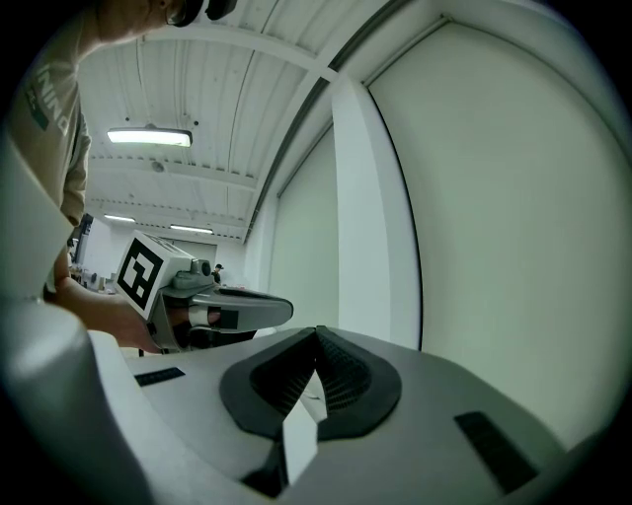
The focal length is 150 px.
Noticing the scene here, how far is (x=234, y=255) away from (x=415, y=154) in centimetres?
531.8

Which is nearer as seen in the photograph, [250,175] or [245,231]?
[250,175]

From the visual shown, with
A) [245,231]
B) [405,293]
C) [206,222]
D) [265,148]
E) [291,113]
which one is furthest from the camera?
[245,231]

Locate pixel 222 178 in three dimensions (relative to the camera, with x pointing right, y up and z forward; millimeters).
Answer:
(-1456, 1139, 1930)

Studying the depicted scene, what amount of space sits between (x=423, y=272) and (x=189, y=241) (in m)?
5.888

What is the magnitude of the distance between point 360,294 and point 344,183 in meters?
0.409

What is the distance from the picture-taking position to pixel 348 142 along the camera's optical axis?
55.3cm

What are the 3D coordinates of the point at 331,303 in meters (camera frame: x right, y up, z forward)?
(0.072, -0.269, 0.754)

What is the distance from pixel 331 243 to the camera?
2.742 ft

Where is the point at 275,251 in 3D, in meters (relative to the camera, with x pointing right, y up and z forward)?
(-0.530, 0.012, 1.820)

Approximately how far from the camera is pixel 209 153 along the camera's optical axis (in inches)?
61.10

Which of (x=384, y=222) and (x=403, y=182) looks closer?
(x=384, y=222)

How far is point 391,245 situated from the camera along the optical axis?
36.6 cm

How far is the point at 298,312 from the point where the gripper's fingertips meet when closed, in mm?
1026

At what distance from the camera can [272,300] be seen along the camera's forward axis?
16.3 cm

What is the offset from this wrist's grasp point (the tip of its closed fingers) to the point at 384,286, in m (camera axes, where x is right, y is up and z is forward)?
(0.174, -0.033, 0.242)

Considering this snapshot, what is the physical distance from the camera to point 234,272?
4556 millimetres

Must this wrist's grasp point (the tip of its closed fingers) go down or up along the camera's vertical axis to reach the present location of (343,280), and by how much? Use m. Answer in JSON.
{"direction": "down", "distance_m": 0.041}

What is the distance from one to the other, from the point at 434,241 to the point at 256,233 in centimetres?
265.7

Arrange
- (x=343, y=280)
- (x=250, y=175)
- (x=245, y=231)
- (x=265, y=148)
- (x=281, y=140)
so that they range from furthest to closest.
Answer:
(x=245, y=231) → (x=250, y=175) → (x=265, y=148) → (x=281, y=140) → (x=343, y=280)

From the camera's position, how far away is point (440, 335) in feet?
1.044

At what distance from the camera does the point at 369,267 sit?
0.397m

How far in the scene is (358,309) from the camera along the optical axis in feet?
1.337

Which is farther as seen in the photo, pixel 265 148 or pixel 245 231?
pixel 245 231

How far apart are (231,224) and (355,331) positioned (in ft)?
12.774

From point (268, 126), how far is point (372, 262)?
1813 millimetres

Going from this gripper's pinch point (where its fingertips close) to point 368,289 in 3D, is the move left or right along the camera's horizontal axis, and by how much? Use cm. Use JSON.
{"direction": "right", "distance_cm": 14.7}
